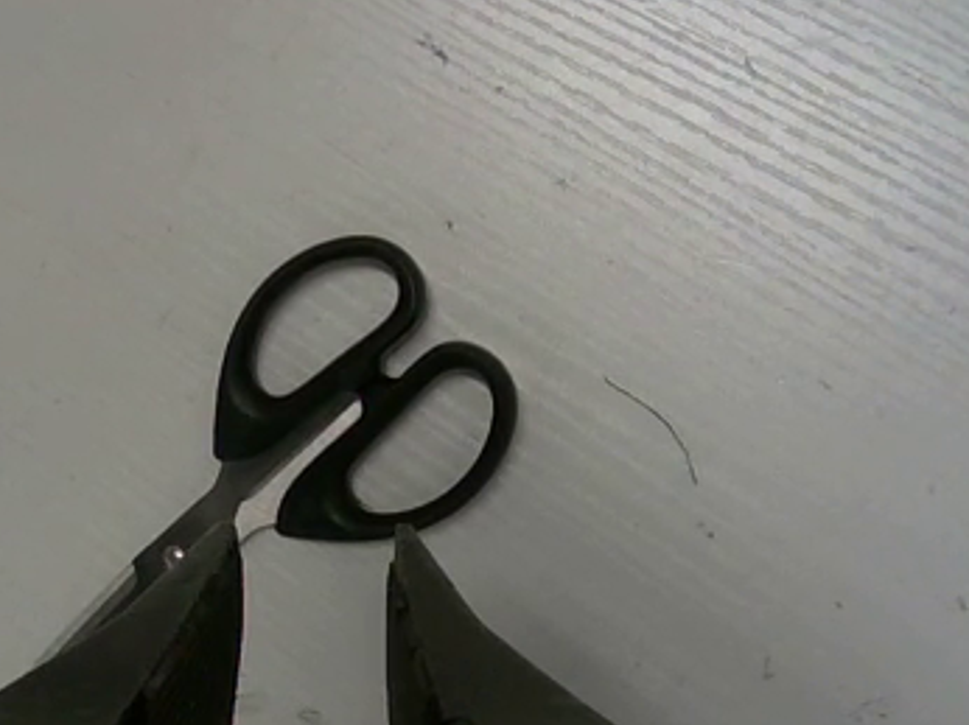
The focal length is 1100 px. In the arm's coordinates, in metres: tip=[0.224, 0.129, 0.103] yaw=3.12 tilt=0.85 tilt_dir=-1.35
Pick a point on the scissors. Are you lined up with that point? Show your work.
Scissors: at (261, 426)
Where the gripper would land if lowered vertically: (445, 478)
Offset right in the picture ≈ -0.040 m
Offset up in the picture ≈ 0.010 m
Picture right, in the arm's axes = (cos(yaw), sin(yaw)) = (cos(3.12), sin(3.12)) = (-1.000, 0.022)
Picture up, in the arm's axes = (-sin(yaw), cos(yaw)) = (-0.022, -1.000)
Move = offset right * picture right + offset up * picture up = -0.040 * (-1.000, 0.022) + 0.010 * (-0.022, -1.000) = (0.040, -0.011) m
Target = tip + move = (0.224, 0.129) + (0.040, -0.011) = (0.264, 0.118) m
Distance to move = sqrt(0.040^2 + (-0.011)^2) = 0.041 m
Lined up (within 0.02 m)? 0.041 >= 0.02, so no
